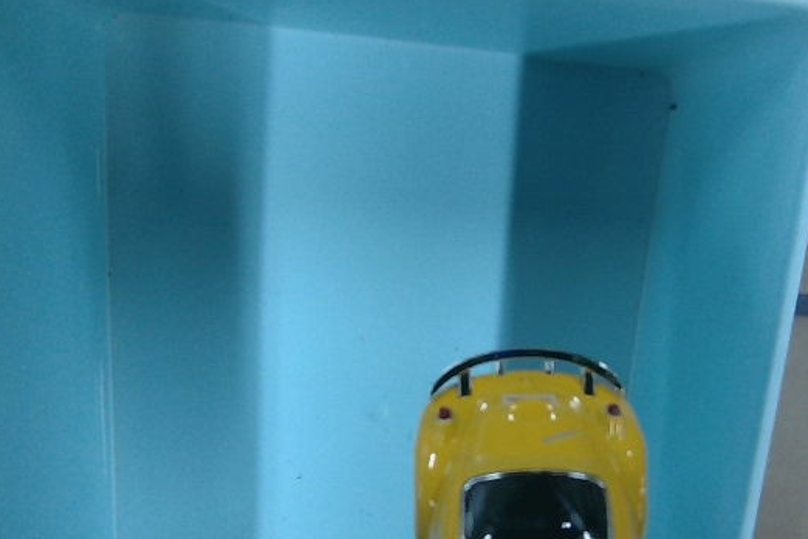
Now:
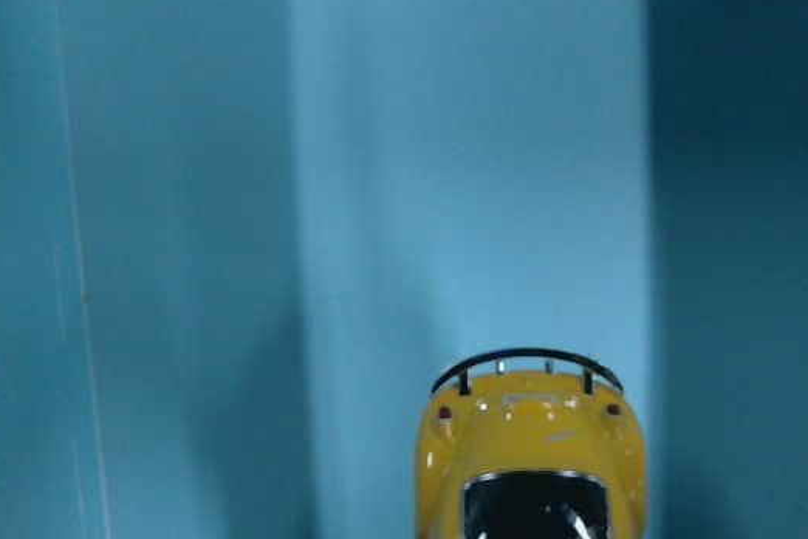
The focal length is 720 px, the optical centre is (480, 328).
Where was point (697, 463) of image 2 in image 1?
hidden
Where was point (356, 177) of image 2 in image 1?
[312, 213]
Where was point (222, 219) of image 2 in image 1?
[216, 232]
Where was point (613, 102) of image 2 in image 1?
[496, 181]
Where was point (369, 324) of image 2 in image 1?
[312, 314]
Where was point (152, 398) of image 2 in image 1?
[157, 350]
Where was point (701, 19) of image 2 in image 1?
[563, 130]
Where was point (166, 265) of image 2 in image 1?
[174, 260]
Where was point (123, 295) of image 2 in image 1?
[142, 277]
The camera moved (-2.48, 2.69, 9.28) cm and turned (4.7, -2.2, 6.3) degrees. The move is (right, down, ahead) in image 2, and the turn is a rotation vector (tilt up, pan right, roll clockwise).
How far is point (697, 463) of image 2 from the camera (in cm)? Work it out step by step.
Same point in image 1: hidden, so can't triangulate
Depth ≈ 21.9 cm
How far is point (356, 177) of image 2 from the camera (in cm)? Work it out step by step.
Same point in image 1: (312, 213)
Lens distortion: small
Without the rotation = (312, 213) rotated by (-4.7, 2.2, -6.3) degrees = (334, 291)
Parallax in y = 291 − 177 = 114 px
Pixels from centre = 291 − 328 = -37 px
Depth = (focal length × move down − pixels from centre × move ahead) ÷ parallax = (720 × 2.69 − (-37) × 9.28) ÷ 114 = (1936.8 − (-343.36)) ÷ 114 = 2280.16 ÷ 114 = 20.0 cm
